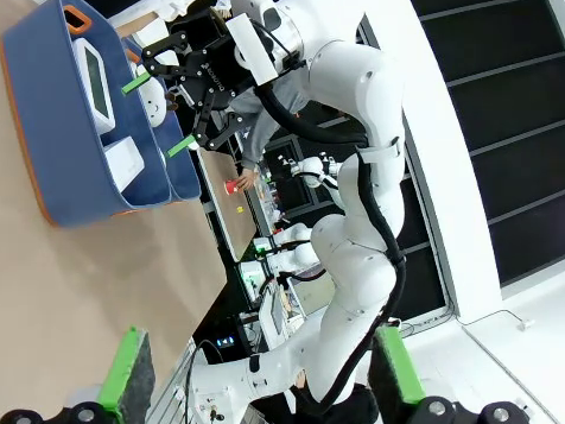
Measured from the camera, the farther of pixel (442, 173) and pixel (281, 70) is pixel (442, 173).
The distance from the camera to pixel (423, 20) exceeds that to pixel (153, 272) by 3.43 m.
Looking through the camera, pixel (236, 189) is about 2.52 m away.
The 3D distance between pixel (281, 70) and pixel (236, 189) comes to 2.01 m.
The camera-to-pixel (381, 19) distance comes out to 4.10 m.
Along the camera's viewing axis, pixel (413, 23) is 4.10 m out.
